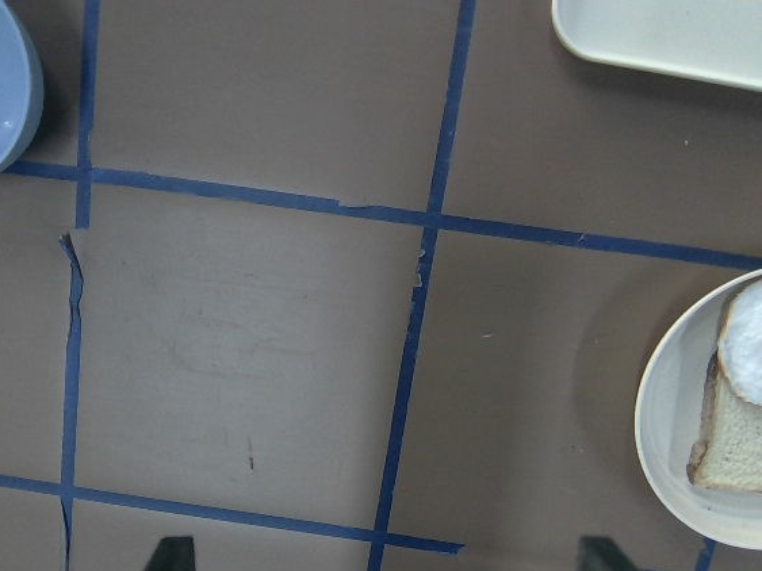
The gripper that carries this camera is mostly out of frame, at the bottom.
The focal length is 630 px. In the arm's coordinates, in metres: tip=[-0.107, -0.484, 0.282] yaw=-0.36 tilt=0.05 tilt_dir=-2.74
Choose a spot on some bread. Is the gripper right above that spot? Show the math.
Bread: pixel (727, 452)
Going straight down, the gripper lands at: (368, 347)
Offset right in the picture ≈ 0.243 m
Offset up in the picture ≈ -0.074 m
Picture right, in the arm's axes = (cos(yaw), sin(yaw)) = (cos(-0.36), sin(-0.36)) = (0.936, -0.352)
Picture up, in the arm's axes = (-sin(yaw), cos(yaw)) = (0.352, 0.936)
Move = offset right × picture right + offset up × picture up = 0.243 × (0.936, -0.352) + (-0.074) × (0.352, 0.936) = (0.201, -0.155) m
Goal = tip + move = (-0.107, -0.484) + (0.201, -0.155) = (0.094, -0.639) m
Distance to move = √(0.201² + (-0.155)²) = 0.254 m
Lined up (within 0.02 m)? 0.254 ≥ 0.02, so no
